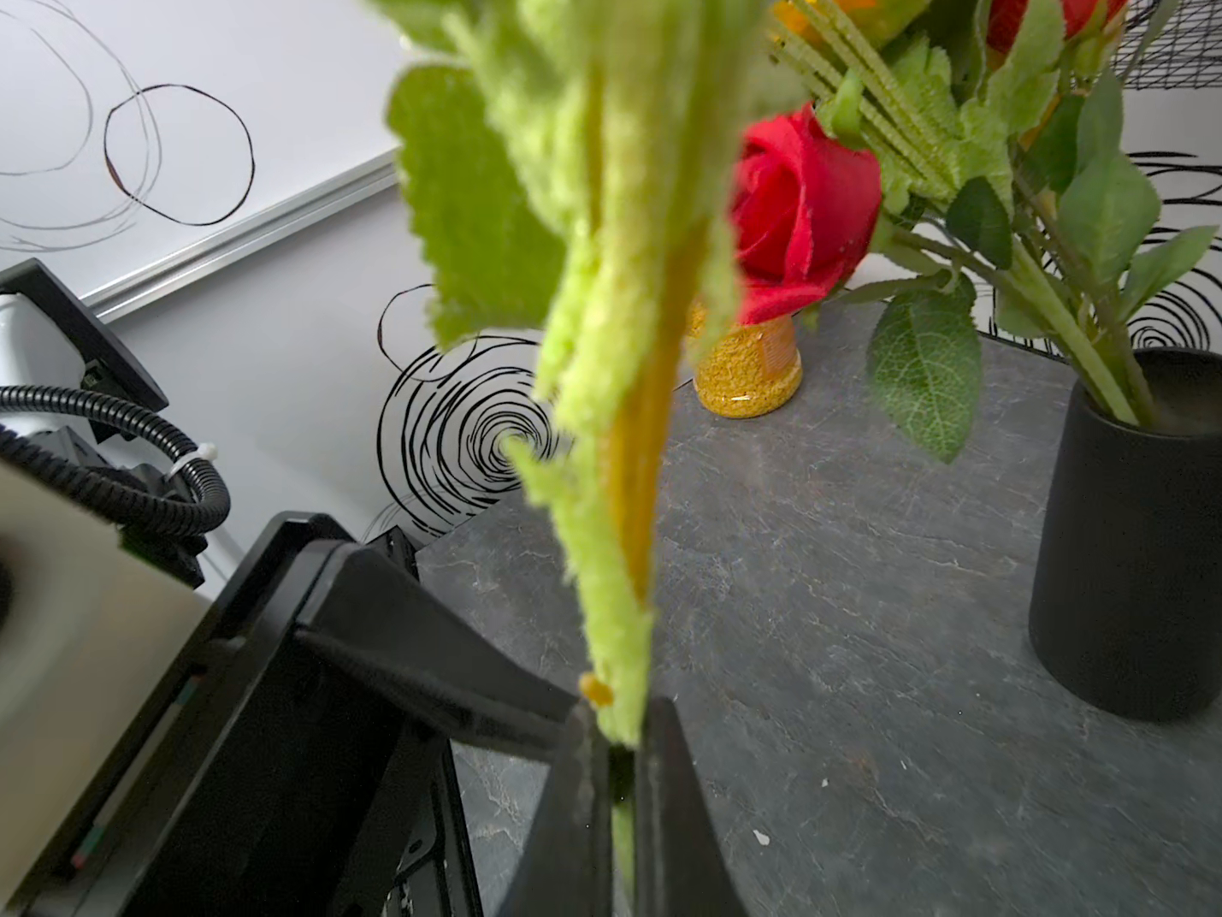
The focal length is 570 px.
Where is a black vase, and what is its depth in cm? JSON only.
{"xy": [1153, 501], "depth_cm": 27.0}
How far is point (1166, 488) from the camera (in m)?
0.265
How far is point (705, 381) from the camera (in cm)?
71.2
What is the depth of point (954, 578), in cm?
46.9
